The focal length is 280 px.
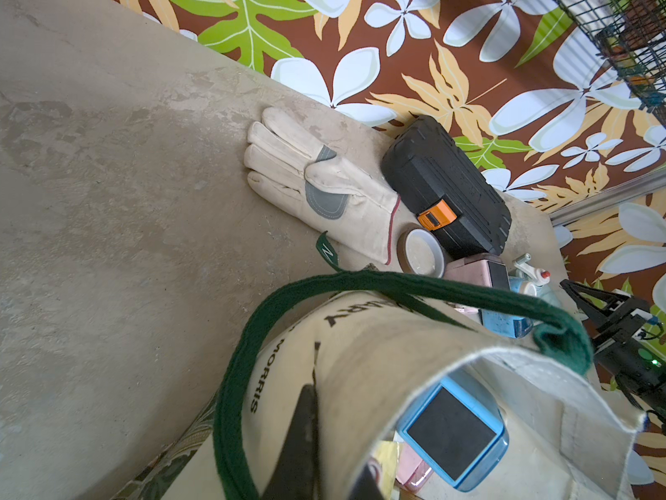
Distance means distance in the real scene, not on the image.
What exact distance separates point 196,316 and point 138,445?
10.3cm

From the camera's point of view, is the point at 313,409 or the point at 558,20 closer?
the point at 313,409

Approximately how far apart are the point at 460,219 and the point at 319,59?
0.32 metres

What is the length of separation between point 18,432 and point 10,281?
0.11 metres

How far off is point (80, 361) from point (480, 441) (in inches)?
12.08

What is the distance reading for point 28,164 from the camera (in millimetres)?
238

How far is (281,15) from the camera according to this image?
1.195 feet

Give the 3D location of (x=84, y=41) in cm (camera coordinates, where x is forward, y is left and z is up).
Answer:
(29.6, 27.9, 21.9)

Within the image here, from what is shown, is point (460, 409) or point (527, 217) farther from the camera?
point (527, 217)

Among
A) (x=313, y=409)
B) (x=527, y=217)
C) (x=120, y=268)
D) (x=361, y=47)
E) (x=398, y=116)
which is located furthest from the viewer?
(x=527, y=217)

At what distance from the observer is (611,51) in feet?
0.91

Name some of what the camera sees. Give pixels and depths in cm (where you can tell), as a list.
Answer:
- blue sharpener [451,426]: 19.9 cm
- pale work glove [311,181]: 38.3 cm
- green handle [233,390]

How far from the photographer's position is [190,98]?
340 mm

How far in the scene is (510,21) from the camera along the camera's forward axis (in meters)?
0.38

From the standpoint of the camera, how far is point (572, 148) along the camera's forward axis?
59.1cm

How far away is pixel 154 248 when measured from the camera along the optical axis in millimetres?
270

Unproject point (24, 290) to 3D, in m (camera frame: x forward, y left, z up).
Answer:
(0.213, 0.249, -0.030)

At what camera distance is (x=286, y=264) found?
33.9 centimetres
